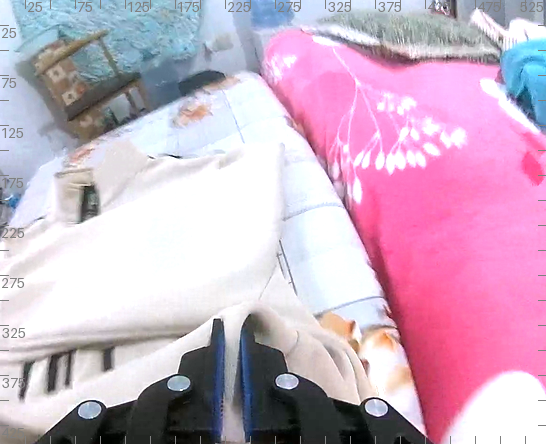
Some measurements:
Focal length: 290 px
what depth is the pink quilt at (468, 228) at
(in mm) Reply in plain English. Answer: That's 195 mm.
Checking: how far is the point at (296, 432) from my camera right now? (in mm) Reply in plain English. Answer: 58 mm, roughly.
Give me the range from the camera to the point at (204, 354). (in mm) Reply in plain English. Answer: The depth is 86 mm.
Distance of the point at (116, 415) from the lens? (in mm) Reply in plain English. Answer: About 55 mm from the camera.
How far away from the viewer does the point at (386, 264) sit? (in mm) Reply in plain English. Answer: Somewhere near 222 mm.
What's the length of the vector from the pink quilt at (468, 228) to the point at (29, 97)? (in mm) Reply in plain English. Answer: 2166 mm
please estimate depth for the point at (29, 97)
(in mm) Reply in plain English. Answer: It's about 1250 mm away.
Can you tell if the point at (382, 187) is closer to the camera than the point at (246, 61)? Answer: Yes
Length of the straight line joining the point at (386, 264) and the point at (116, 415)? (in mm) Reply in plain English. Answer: About 214 mm, straight-line.
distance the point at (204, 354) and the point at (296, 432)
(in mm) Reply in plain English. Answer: Roughly 41 mm.
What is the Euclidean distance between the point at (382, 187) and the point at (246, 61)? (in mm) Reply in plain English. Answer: I'd say 1825 mm.
